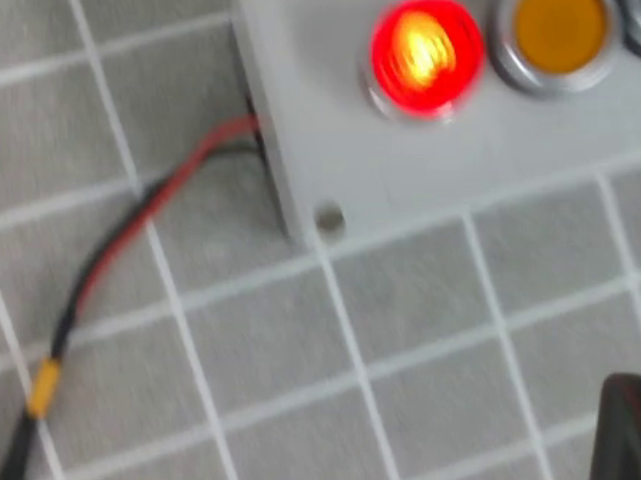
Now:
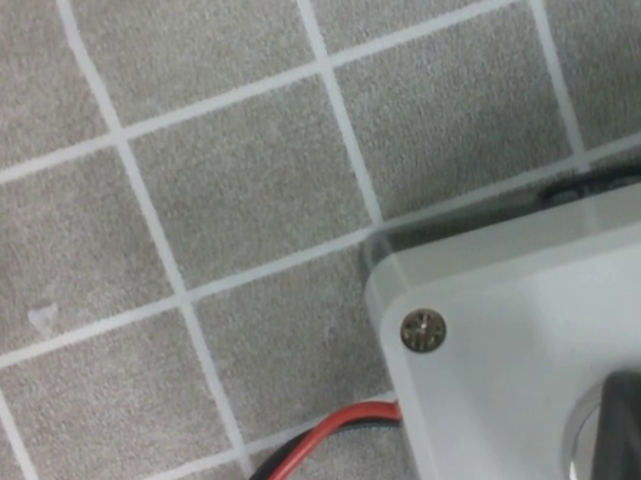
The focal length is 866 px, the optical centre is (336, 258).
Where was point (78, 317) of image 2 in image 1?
[8, 60]
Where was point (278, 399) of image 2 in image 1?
[165, 139]
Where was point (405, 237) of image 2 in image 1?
hidden
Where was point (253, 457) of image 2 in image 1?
[143, 186]
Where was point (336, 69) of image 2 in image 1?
out of view
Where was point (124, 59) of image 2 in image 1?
out of view
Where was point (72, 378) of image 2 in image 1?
[0, 112]
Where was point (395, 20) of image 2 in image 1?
out of view
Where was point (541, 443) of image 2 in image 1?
[341, 59]
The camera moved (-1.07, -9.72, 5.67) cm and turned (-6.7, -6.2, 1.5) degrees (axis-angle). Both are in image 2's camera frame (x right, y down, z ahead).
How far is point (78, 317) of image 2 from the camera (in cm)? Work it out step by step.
In image 1: (8, 60)
Lens distortion: small
Corrected for the turn = (8, 60) rotated by (6.7, 6.2, -1.5) degrees = (96, -33)
Disparity in y = -33 - 317 = -350 px
Pixels from centre = -33 - 258 = -291 px
Depth = (focal length * move down - pixels from centre * move ahead) / disparity = (866 * (-9.72) - (-291) * 5.67) / (-350) = (-8417.52 - (-1649.97)) / (-350) = -6767.55 / (-350) = 19.3 cm
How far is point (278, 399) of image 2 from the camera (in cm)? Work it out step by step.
In image 1: (165, 139)
Lens distortion: small
Corrected for the turn = (165, 139) rotated by (6.7, 6.2, -1.5) degrees = (254, 40)
Disparity in y = 40 - 399 = -359 px
Pixels from centre = 40 - 258 = -218 px
Depth = (focal length * move down - pixels from centre * move ahead) / disparity = (866 * (-9.72) - (-218) * 5.67) / (-359) = (-8417.52 - (-1236.06)) / (-359) = -7181.46 / (-359) = 20.0 cm
